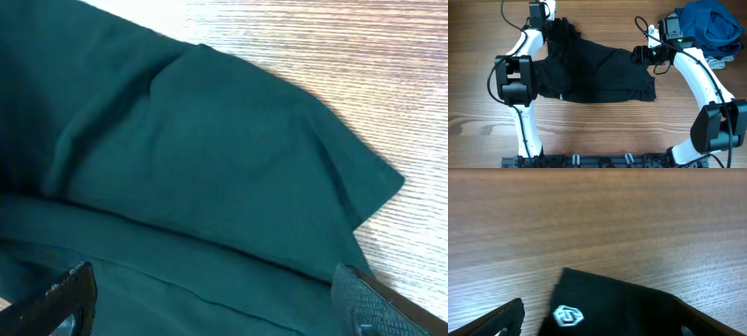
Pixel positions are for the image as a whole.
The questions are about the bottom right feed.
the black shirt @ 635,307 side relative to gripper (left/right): Right.
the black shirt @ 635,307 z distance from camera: 6 inches.
